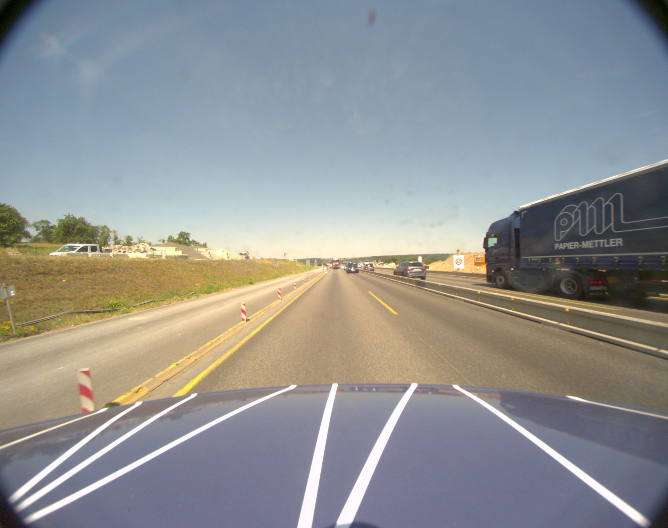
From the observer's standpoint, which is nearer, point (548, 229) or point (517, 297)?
point (548, 229)

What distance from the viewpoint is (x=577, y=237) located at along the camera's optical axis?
831 centimetres

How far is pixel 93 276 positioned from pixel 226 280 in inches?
474

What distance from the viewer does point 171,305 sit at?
11.7m

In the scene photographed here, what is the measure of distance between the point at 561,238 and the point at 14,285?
70.3 feet

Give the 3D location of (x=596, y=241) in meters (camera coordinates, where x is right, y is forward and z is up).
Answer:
(8.58, 7.72, 0.81)

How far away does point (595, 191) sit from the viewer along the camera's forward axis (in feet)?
25.1

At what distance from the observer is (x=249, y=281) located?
23.9 meters

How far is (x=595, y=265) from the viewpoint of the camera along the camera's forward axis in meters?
7.77

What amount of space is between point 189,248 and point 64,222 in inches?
2118

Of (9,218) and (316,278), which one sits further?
(9,218)

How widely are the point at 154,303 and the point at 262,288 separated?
22.8 ft

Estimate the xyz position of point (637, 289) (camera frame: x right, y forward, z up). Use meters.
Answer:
(9.20, 7.14, -0.71)

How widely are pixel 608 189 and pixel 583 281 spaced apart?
308 cm

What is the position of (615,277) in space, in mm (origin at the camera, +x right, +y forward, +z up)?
(8958, 7505, -337)

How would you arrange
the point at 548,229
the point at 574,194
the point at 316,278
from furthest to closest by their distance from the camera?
1. the point at 316,278
2. the point at 548,229
3. the point at 574,194

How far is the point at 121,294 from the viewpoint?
41.7 ft

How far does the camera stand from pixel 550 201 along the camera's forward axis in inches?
368

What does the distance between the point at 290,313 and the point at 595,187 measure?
11.0 metres

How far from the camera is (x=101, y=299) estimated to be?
1141 cm

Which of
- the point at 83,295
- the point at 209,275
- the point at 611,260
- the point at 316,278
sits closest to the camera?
the point at 611,260

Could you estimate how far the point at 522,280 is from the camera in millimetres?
10869
